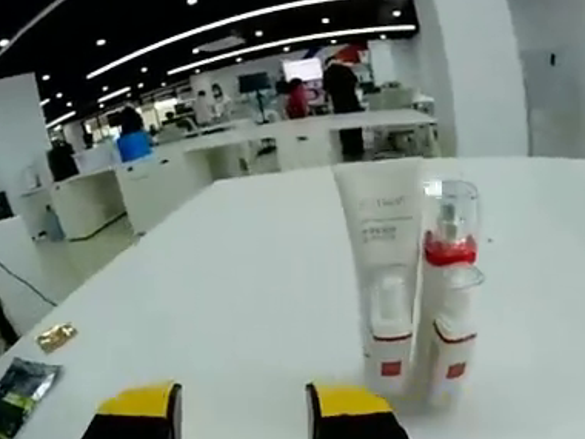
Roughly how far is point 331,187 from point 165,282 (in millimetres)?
492

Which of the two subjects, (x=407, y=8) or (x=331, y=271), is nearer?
(x=331, y=271)

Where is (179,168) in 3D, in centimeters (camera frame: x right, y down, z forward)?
(-95.0, -44.5, 263.2)

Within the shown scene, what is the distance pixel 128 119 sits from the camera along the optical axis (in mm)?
3957

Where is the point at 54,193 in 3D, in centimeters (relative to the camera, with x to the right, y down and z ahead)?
(-268.3, -35.4, 299.2)

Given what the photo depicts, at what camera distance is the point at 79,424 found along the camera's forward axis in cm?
21.9

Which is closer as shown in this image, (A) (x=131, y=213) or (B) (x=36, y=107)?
(A) (x=131, y=213)

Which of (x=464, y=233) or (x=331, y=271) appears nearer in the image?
(x=464, y=233)

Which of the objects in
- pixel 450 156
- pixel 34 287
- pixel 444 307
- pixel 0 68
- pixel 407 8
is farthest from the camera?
pixel 407 8

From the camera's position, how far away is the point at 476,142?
2338 mm

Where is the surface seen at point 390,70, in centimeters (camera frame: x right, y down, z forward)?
(183.2, -267.8, 525.9)

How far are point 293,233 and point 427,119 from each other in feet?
6.94

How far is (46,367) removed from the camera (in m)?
0.29

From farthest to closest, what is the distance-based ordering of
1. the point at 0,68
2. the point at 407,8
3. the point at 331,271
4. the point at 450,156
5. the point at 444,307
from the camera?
1. the point at 407,8
2. the point at 0,68
3. the point at 450,156
4. the point at 331,271
5. the point at 444,307

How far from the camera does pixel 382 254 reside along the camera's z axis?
20.8cm

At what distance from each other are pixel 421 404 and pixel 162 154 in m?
2.83

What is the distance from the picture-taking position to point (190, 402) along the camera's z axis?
25.3 cm

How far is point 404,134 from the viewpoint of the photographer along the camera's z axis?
12.599 ft

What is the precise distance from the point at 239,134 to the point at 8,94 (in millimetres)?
3593

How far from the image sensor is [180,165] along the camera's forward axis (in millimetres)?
2624

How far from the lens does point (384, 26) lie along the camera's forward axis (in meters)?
5.05

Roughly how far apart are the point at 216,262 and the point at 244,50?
5.53 metres

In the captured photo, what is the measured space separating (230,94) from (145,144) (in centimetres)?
288.5
